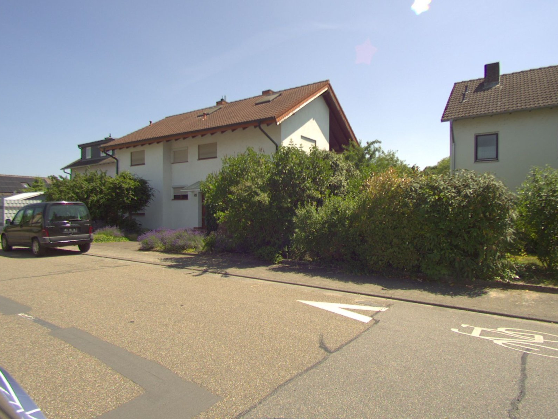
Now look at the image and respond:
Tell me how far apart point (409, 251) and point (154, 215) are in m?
16.7

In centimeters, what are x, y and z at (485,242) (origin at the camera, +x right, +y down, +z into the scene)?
(403, 62, 678)

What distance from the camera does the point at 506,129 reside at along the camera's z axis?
1535 cm

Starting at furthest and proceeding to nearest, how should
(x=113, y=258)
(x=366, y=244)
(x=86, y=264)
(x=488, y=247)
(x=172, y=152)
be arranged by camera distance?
(x=172, y=152) → (x=113, y=258) → (x=86, y=264) → (x=366, y=244) → (x=488, y=247)

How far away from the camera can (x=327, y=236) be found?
8617 millimetres

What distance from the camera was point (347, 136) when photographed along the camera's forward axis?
22.5 m

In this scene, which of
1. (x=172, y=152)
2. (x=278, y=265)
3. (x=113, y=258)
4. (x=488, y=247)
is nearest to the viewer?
(x=488, y=247)

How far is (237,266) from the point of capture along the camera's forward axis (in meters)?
9.89

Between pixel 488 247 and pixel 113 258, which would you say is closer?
pixel 488 247

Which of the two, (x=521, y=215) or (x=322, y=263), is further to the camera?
(x=322, y=263)

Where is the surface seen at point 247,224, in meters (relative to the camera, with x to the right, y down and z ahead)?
(-1.03, 0.49, 11.48)

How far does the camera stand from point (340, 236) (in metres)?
8.44

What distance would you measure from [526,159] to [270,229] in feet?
40.3

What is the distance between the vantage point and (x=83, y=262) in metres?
10.9

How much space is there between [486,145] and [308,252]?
11.2m

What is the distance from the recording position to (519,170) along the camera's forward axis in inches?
595

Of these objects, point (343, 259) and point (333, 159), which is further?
point (333, 159)

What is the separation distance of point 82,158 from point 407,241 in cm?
3795

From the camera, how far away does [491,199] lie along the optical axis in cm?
669

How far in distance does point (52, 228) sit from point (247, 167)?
6.77 m

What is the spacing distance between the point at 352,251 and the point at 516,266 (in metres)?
3.27

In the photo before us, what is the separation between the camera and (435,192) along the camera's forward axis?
719 cm

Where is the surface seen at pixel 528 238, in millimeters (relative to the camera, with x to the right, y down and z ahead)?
(6172, 693, 8579)
